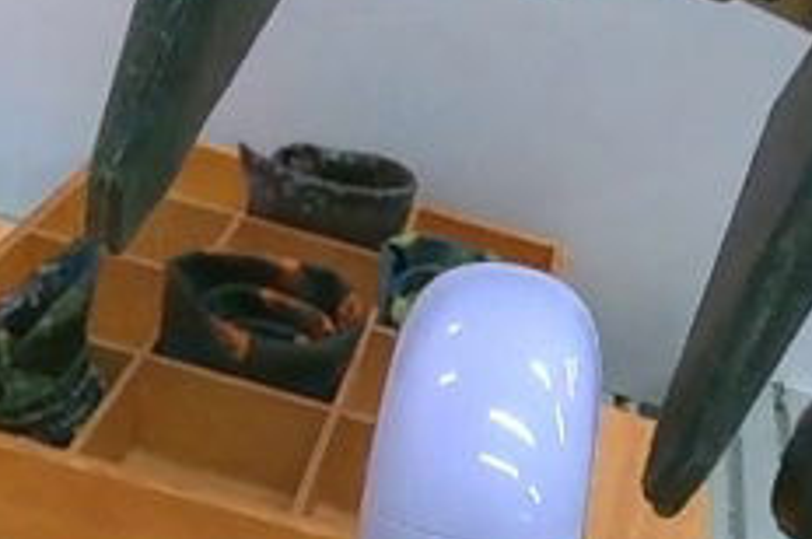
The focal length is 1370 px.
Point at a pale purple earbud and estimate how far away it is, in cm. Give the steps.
Location: (484, 442)
Edges: (364, 490), (581, 529)
Size in pixels = sqrt((581 - 364)^2 + (529 - 490)^2) = 220 px
True size: about 1.9 cm
Distance = focal length * true size / size in pixels = 1370 * 1.9 / 220 = 11.8 cm
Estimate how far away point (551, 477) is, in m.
0.119
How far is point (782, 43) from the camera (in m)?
0.733
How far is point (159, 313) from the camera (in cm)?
64.2
